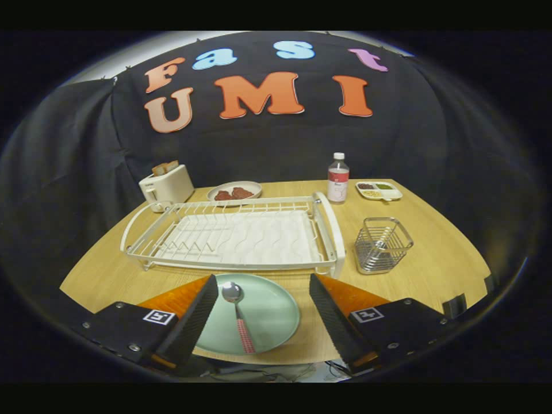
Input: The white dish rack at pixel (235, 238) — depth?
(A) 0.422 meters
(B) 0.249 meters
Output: (A)
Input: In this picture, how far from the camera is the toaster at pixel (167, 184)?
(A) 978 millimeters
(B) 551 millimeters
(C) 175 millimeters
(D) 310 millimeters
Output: (B)
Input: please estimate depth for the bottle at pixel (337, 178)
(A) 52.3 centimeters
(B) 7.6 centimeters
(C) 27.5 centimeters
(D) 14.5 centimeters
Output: (A)
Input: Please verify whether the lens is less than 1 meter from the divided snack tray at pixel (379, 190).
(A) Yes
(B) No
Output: (A)
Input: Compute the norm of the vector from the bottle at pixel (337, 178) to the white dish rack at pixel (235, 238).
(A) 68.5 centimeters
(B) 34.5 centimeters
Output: (B)
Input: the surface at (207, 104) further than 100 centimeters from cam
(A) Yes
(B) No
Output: (B)
